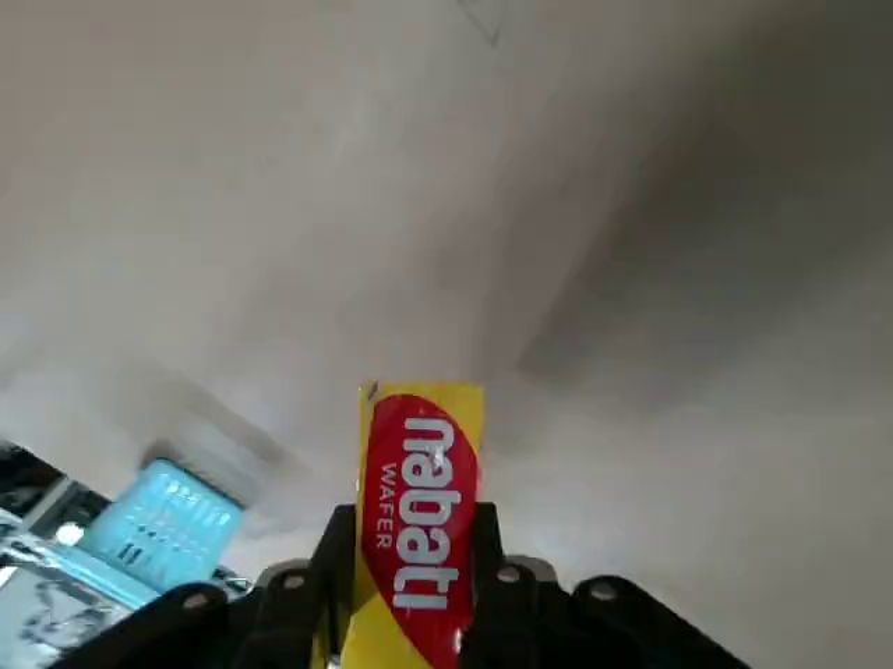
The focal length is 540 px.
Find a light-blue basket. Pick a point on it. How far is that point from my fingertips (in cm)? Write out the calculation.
Where the fingertips would meet: at (418, 526), depth ≈ 15.6 cm
Light-blue basket: at (165, 533), depth ≈ 78.4 cm
Forward = object depth − fingertip depth = 78.4 − 15.6 = 62.8 cm
Right of the fingertips ≈ -40.5 cm
Down from the fingertips ≈ 23.3 cm
Total distance = √(forward² + right² + down²) = √(62.8² + (-40.5)² + 23.3²) = 78.3 cm
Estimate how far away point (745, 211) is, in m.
0.225
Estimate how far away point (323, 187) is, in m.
0.304
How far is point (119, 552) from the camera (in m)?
0.733
